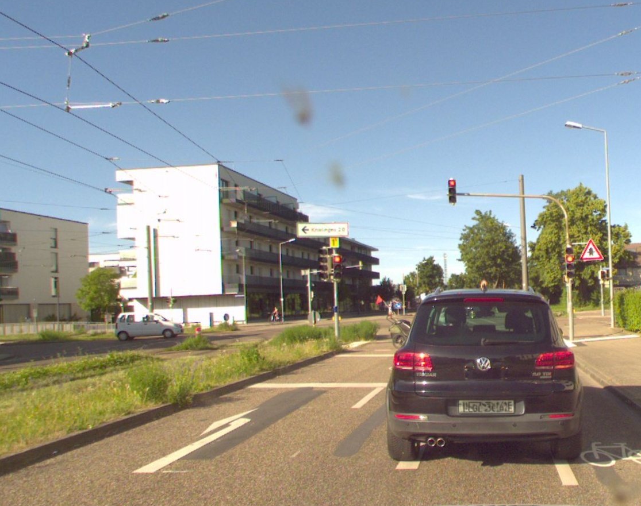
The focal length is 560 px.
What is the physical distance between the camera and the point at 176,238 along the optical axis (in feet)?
210

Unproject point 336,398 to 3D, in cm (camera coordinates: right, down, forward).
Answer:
(31, 227, 897)

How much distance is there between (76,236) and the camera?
82018mm

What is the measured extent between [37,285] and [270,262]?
26.5 metres

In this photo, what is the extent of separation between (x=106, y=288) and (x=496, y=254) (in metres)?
42.5

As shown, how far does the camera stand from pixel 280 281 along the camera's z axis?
75.5m

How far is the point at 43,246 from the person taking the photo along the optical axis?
7733cm

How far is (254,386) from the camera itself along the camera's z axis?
423 inches

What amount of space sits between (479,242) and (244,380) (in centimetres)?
5813

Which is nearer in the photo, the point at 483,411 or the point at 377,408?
the point at 483,411

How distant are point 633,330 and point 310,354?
39.8ft

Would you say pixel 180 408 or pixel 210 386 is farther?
pixel 210 386

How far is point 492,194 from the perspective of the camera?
18981 mm

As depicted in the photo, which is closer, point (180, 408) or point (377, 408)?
point (377, 408)

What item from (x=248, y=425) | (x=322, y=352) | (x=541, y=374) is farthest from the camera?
(x=322, y=352)

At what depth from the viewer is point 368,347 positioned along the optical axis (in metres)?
19.0

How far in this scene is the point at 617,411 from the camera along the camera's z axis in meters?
6.53

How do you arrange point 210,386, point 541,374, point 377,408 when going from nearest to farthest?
point 541,374
point 377,408
point 210,386

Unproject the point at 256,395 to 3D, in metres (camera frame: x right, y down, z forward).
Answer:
(-0.93, 2.33, 9.78)

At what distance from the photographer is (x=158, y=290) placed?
64286 mm

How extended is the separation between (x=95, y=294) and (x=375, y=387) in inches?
2557

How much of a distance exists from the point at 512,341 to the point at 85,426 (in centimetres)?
520

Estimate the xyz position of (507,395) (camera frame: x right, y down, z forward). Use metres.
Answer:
(1.55, 1.18, 4.40)
